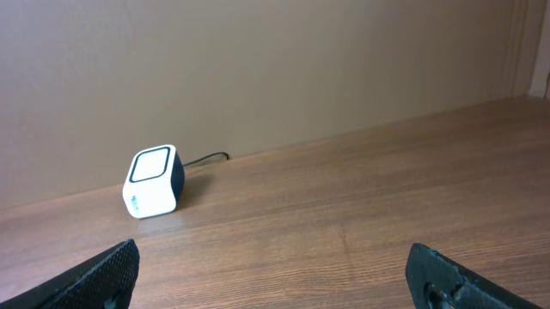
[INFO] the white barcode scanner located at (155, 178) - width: 0.11m.
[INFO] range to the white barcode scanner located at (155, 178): 0.49m.
